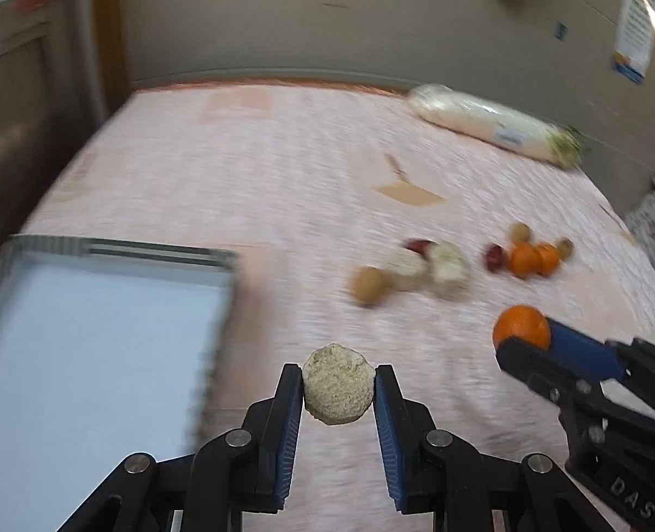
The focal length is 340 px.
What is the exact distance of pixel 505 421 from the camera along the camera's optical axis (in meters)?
0.19

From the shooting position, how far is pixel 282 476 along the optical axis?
0.07 metres

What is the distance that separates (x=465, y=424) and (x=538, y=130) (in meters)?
0.48

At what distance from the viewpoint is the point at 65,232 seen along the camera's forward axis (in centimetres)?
25.8

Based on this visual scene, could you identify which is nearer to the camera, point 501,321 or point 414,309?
point 501,321

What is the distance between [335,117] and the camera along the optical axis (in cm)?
45.9

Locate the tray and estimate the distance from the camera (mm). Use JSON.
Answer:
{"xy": [219, 322], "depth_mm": 204}

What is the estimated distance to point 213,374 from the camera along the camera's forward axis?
0.19 m

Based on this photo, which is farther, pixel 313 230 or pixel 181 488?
pixel 313 230

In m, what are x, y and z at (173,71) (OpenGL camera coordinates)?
(-0.350, 0.454, -0.620)

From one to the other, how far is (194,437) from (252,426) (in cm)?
10.0

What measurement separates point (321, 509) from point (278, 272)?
0.17 metres

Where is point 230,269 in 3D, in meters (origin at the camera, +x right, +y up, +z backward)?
(-0.063, -0.001, -0.215)

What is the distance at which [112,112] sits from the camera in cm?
58.3

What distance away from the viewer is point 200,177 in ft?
1.07

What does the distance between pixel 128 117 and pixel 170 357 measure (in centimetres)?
44.4

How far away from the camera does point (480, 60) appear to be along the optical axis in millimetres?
648

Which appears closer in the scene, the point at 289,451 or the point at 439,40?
the point at 289,451
